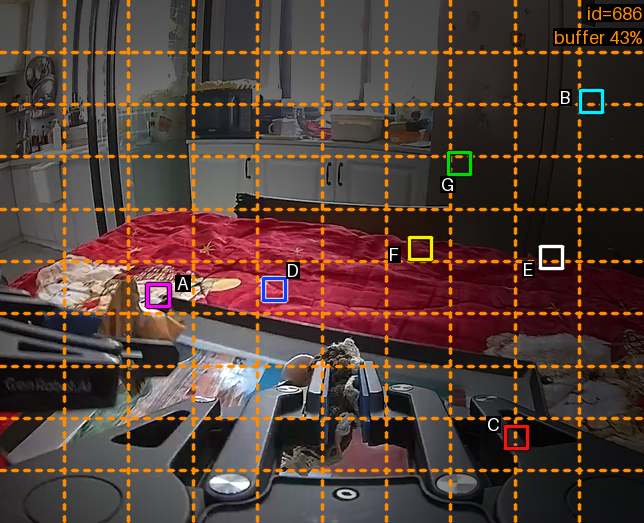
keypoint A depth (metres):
0.42
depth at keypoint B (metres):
1.00
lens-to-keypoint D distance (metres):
0.44
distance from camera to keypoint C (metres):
0.06
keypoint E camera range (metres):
1.23
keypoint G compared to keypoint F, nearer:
keypoint F
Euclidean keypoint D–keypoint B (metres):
1.26
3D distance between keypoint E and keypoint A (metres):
1.30
